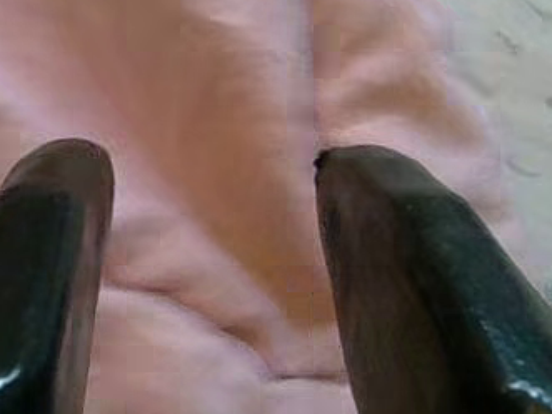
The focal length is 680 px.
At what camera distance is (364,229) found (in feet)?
0.282

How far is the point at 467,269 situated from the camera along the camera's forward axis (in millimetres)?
68

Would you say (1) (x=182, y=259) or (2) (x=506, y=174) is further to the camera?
(2) (x=506, y=174)

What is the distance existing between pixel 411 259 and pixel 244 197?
0.103 m

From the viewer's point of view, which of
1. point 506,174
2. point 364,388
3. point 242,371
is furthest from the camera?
point 506,174

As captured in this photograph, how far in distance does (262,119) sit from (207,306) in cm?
4.9

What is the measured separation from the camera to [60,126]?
0.170 metres

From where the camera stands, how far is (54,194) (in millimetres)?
72

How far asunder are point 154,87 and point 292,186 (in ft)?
0.151

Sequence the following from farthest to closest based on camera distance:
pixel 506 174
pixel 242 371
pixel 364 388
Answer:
pixel 506 174, pixel 242 371, pixel 364 388

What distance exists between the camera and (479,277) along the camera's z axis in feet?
0.221

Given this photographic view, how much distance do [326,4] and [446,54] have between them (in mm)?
37

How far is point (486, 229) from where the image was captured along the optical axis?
0.250 ft

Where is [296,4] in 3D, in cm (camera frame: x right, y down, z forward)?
(0.5, -5.6, 18.0)

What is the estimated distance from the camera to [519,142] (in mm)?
210

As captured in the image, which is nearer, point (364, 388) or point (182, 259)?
point (364, 388)

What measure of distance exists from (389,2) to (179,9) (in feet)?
0.198

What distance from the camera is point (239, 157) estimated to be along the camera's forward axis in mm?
172

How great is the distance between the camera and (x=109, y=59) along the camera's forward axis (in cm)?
17.8

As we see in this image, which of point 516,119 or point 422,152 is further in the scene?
point 516,119

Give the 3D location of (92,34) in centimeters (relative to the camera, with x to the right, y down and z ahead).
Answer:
(-5.2, -4.9, 17.9)

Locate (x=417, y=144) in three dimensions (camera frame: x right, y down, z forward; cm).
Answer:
(3.7, -1.7, 18.1)
